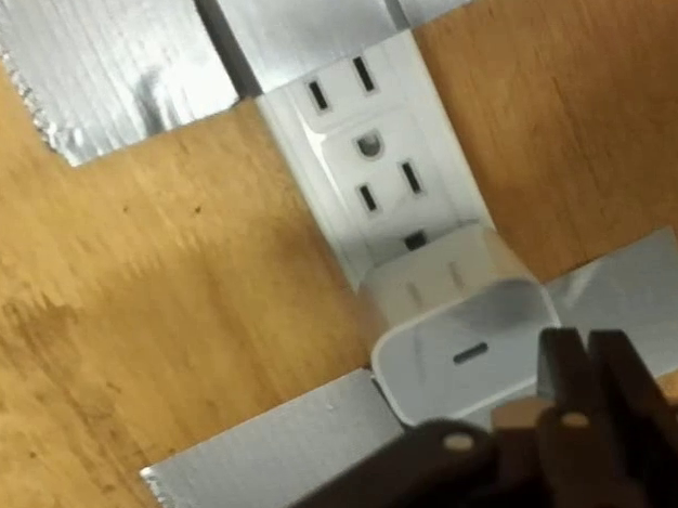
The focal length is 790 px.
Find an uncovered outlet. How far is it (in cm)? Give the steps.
Position in the image: (359, 120)
Edges: (303, 193), (451, 127)
Span in pixels = √((451 - 303)² + (193 - 127)²) = 162 px
Real span ≈ 4.2 cm
Distance from the camera = focal length · real span / span in pixels = 790 · 4.2 / 162 = 20.5 cm
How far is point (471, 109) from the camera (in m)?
0.232
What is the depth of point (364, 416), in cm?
25.9
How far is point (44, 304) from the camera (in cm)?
23.8
